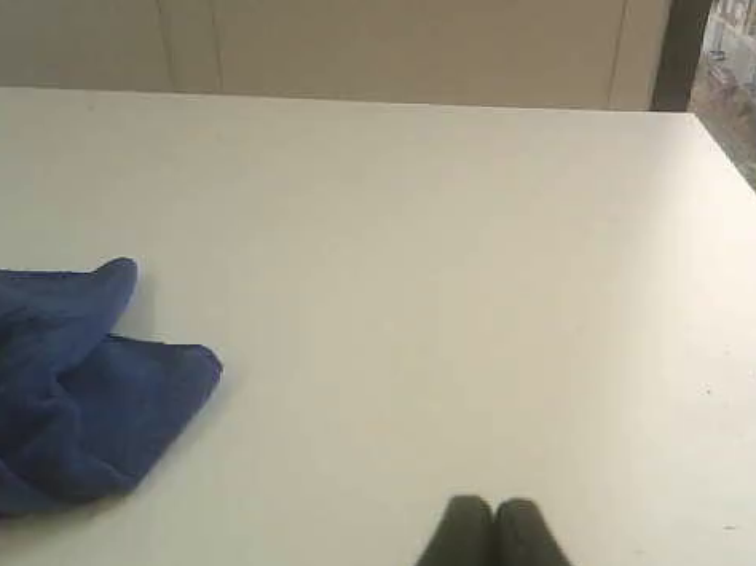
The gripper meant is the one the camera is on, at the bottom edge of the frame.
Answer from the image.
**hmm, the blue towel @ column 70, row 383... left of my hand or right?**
Left

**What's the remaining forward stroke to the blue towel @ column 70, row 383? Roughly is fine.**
22 cm

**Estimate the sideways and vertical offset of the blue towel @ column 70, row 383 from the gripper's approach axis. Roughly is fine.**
18 cm left and 6 cm down

